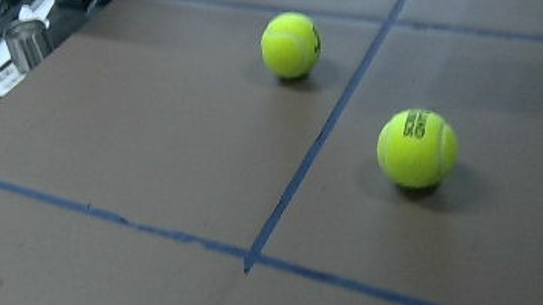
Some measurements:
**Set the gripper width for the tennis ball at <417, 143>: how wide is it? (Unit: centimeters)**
6.6 centimeters

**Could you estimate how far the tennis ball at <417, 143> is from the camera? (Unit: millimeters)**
611 millimeters

